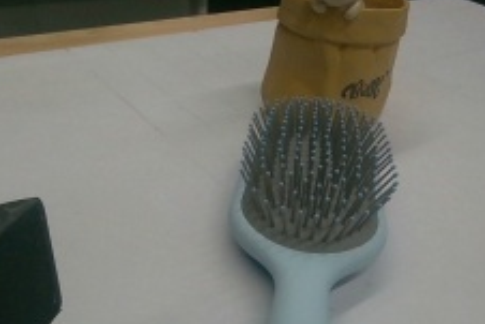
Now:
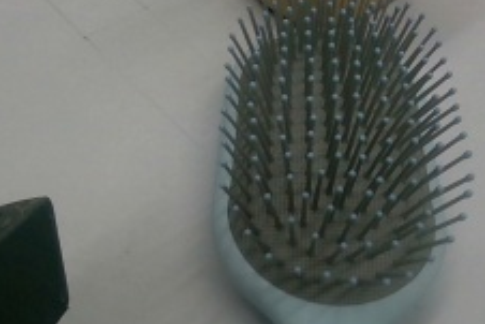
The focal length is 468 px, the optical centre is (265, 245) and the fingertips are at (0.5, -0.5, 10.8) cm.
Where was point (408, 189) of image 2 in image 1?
[361, 193]
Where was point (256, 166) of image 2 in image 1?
[263, 179]
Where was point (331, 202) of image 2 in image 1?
[311, 194]
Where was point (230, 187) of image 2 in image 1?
[245, 189]
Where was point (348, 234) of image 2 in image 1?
[319, 210]
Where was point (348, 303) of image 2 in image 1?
[316, 251]
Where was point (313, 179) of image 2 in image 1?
[299, 185]
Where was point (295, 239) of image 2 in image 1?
[282, 213]
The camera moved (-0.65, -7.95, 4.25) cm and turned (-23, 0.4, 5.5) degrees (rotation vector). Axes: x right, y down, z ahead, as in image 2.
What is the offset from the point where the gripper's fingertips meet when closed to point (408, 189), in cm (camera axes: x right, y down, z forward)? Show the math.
Match in image 1: (361, 193)
Lens distortion: small
Without the rotation = (361, 193) rotated by (23, -0.4, -5.5) degrees = (355, -28)
Shift in y = -28 - 189 = -217 px
Pixels from centre = -28 - 245 = -273 px
Depth = (focal length × move down - pixels from centre × move ahead) / shift = (468 × (-7.95) - (-273) × 4.25) / (-217) = (-3720.6 - (-1160.25)) / (-217) = -2560.35 / (-217) = 11.8 cm
Right of the camera = (x - centre x) × depth / focal length = (408 - 265) × 11.8 / 468 = 3.6 cm
Down from the camera = (y - centre y) × depth / focal length = (189 - 245) × 11.8 / 468 = -1.4 cm
Offset = (right, down, depth) - fingertips = (3.6, -1.4, 11.8) - (0.5, -0.5, 10.8) = (3.1, -0.9, 1.0) cm
Would the fingertips close on that exact spot? maybe
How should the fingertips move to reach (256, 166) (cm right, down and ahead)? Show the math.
Match in image 1: (263, 179)
Lens distortion: small
Without the rotation = (263, 179) rotated by (23, -0.4, -5.5) degrees = (242, -35)
Shift in y = -35 - 166 = -201 px
Pixels from centre = -35 - 245 = -280 px
Depth = (focal length × move down - pixels from centre × move ahead) / shift = (468 × (-7.95) - (-280) × 4.25) / (-201) = (-3720.6 - (-1190)) / (-201) = -2530.6 / (-201) = 12.6 cm
Right of the camera = (x - centre x) × depth / focal length = (256 - 265) × 12.6 / 468 = -0.2 cm
Down from the camera = (y - centre y) × depth / focal length = (166 - 245) × 12.6 / 468 = -2.1 cm
Offset = (right, down, depth) - fingertips = (-0.2, -2.1, 12.6) - (0.5, -0.5, 10.8) = (-0.7, -1.6, 1.8) cm
Would the fingertips close on that exact spot? no
